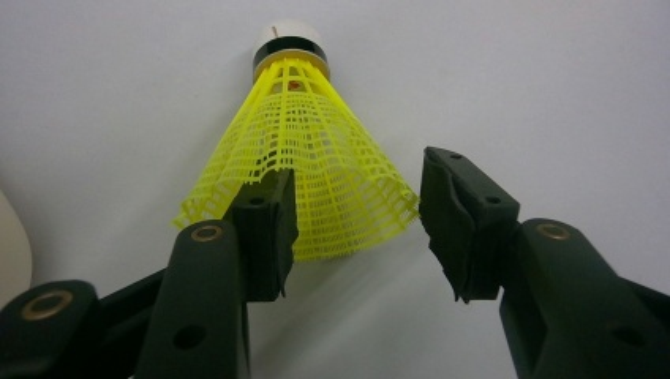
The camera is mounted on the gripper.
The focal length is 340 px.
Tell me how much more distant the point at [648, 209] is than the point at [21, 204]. 41 mm
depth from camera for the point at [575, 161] 153 mm
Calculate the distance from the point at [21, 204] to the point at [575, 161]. 219 mm
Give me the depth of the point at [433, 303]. 131 mm
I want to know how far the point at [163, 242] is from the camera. 120 mm
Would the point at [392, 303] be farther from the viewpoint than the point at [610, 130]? no
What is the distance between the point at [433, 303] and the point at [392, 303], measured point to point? 16 mm
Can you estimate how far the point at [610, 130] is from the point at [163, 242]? 199 mm
